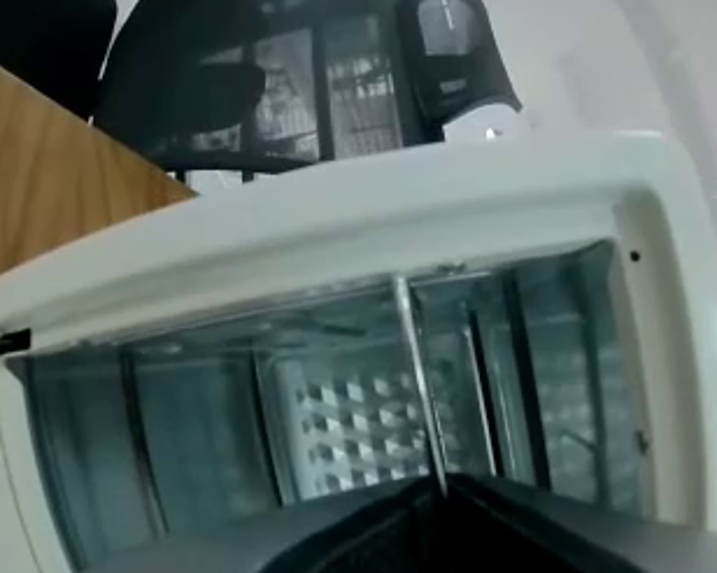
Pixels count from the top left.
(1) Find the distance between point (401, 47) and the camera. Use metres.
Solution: 0.528 m.
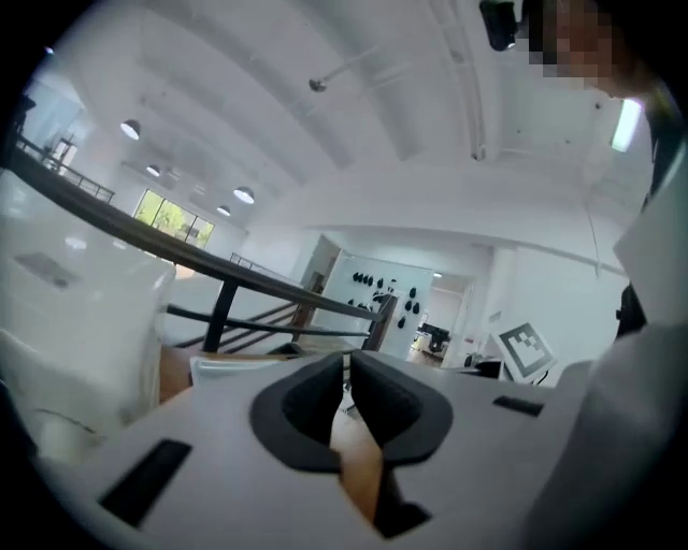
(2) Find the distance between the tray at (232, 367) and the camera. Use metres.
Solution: 0.385 m.
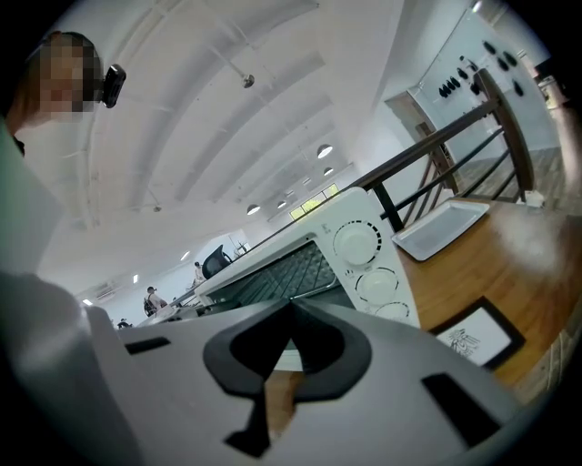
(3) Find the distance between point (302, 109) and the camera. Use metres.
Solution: 3.009 m.
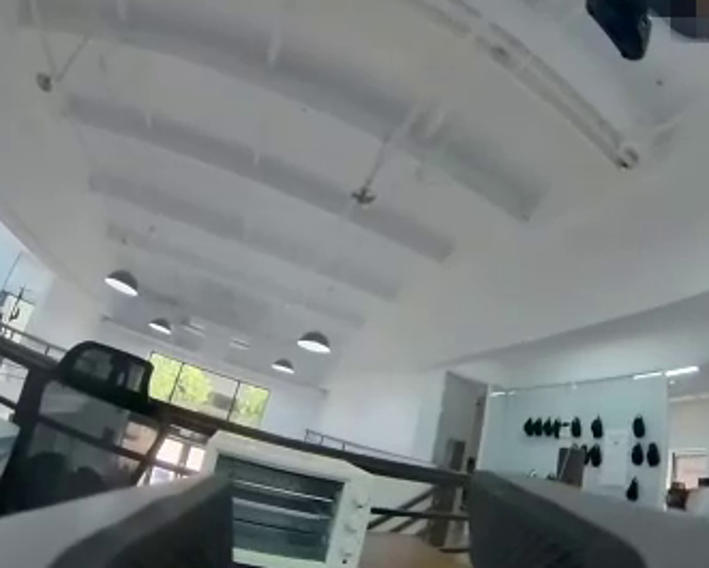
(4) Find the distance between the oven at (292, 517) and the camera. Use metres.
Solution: 0.662 m.
